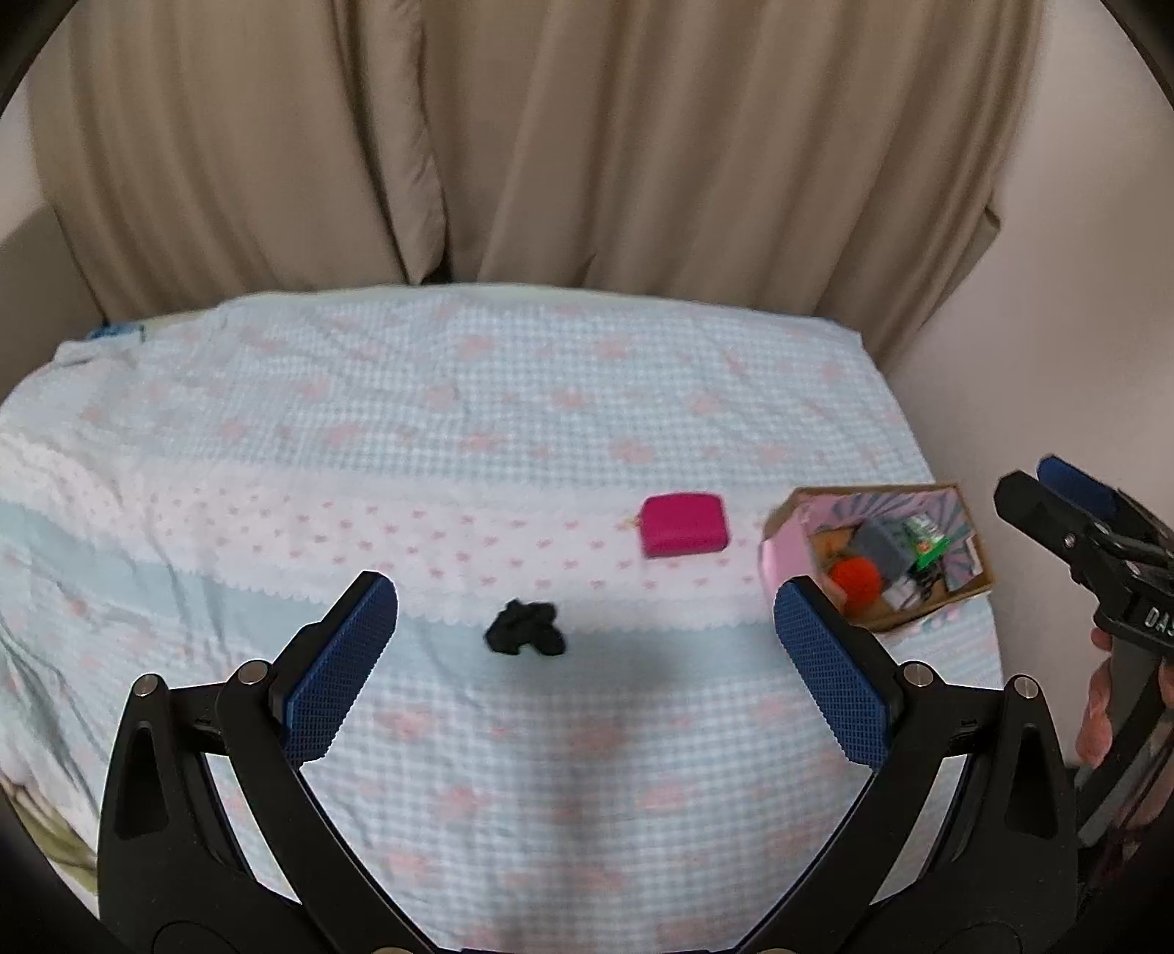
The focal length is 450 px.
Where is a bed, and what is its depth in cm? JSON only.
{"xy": [456, 441], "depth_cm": 59.6}
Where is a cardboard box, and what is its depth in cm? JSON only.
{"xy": [954, 580], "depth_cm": 49.2}
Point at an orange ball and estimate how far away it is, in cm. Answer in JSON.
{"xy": [855, 578], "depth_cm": 47.1}
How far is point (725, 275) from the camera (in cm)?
74.4
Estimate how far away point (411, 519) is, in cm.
52.5
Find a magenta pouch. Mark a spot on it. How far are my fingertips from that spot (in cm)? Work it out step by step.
Where the fingertips would meet: pixel (586, 572), depth ≈ 13.1 cm
Magenta pouch: pixel (684, 523), depth ≈ 51.8 cm
Forward = object depth − fingertip depth = 51.8 − 13.1 = 38.7 cm
Right of the fingertips ≈ 11.5 cm
Down from the fingertips ≈ 4.6 cm
Distance = √(forward² + right² + down²) = √(38.7² + 11.5² + 4.6²) = 40.6 cm
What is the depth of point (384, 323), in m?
0.696
